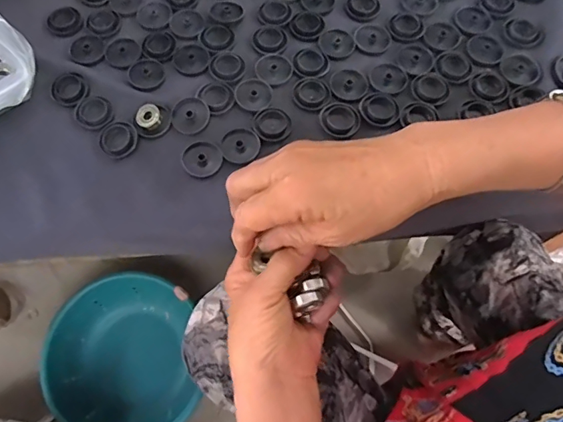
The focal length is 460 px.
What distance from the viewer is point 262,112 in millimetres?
401

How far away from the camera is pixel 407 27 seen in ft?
1.463

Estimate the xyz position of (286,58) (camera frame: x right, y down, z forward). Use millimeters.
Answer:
(4, -140, 424)

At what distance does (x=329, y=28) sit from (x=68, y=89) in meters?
0.249

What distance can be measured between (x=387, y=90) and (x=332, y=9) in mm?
101

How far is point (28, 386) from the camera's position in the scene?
757mm

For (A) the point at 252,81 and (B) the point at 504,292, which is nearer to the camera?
(A) the point at 252,81

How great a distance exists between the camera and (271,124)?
39.8cm

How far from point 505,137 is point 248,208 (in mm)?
151

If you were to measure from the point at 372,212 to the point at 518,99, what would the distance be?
9.44 inches

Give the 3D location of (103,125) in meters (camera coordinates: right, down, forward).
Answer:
(-0.156, -0.075, 0.388)

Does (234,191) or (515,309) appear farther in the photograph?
(515,309)

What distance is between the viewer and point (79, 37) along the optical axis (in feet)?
1.374

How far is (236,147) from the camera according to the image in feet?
1.269

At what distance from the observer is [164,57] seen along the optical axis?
1.367ft

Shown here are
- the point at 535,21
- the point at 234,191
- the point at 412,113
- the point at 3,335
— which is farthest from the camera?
the point at 3,335

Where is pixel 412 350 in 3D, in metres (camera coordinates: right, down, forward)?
(0.227, 0.245, 0.826)

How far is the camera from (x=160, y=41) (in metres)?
0.424

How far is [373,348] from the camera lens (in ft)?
2.670

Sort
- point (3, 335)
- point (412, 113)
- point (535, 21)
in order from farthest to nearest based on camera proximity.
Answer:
point (3, 335) → point (535, 21) → point (412, 113)

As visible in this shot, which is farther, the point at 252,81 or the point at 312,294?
the point at 252,81

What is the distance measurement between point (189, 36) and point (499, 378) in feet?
1.233

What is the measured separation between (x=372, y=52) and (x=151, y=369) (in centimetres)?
62.9
